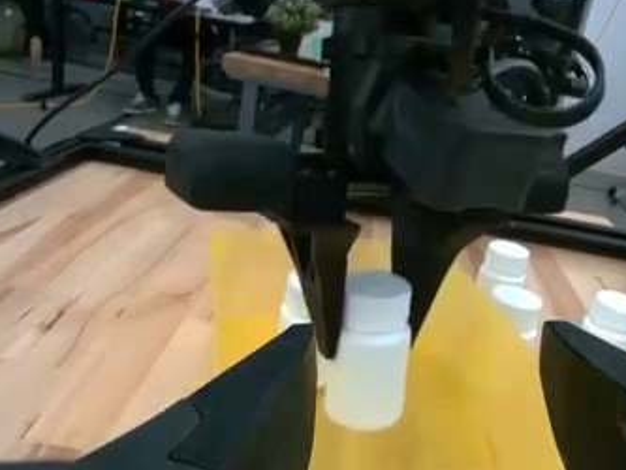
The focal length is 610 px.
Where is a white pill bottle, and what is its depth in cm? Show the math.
Location: (371, 352)
Edges: (361, 430), (376, 271)
Size in the image = √((376 - 361)² + (430 - 271)²) = 160 px
Physical size ≈ 7.7 cm
Depth = focal length · physical size / size in the image = 610 · 7.7 / 160 = 29.4 cm
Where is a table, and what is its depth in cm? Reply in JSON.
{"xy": [19, 324], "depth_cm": 40.0}
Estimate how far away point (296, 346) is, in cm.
9.4
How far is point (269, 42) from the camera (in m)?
2.169
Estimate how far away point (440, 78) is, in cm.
23.5
